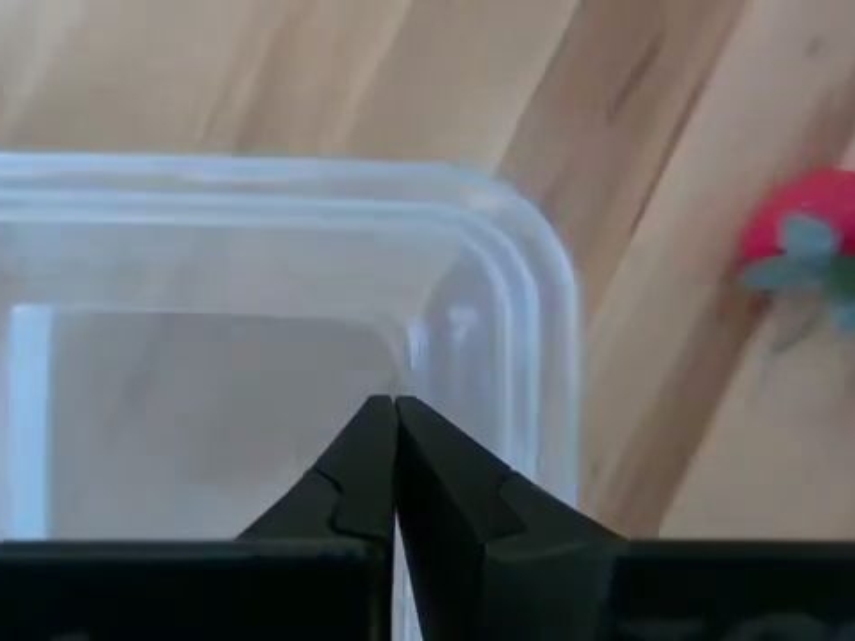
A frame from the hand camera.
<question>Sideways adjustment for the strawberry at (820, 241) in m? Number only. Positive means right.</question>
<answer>0.121</answer>
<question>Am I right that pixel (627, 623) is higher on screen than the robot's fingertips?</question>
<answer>no</answer>
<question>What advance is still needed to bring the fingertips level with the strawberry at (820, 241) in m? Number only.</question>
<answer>0.062</answer>
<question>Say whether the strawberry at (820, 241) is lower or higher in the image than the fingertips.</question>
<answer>higher</answer>
